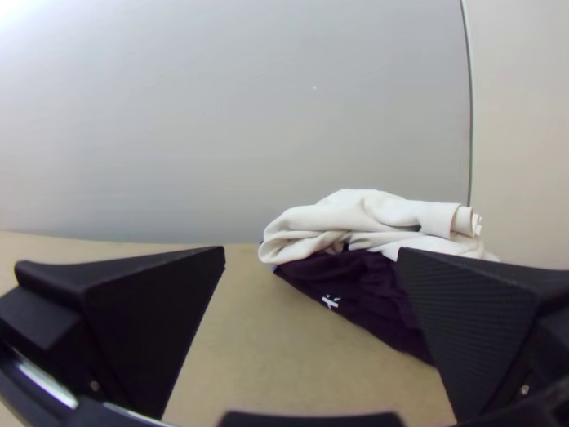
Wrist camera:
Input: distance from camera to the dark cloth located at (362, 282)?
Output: About 0.304 m.
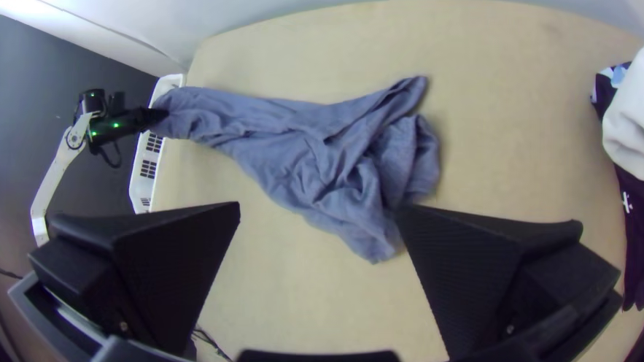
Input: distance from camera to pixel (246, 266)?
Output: About 0.425 m.
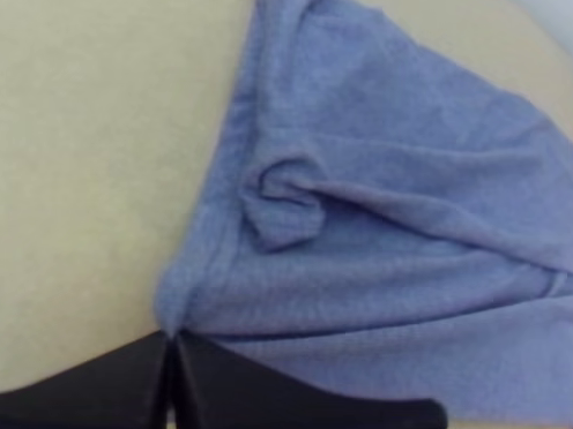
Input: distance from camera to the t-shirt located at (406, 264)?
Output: About 0.179 m.
